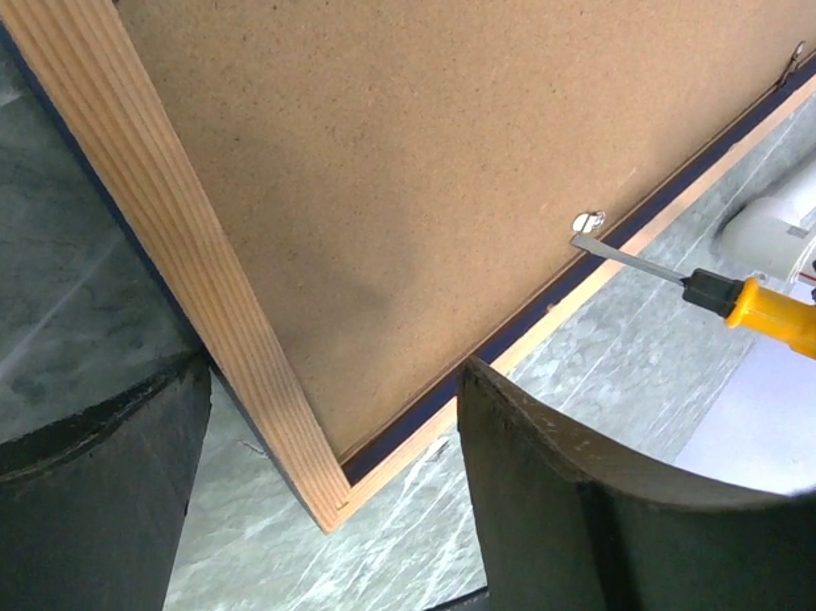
the screwdriver located at 753,308 left-right relation to gripper ... right
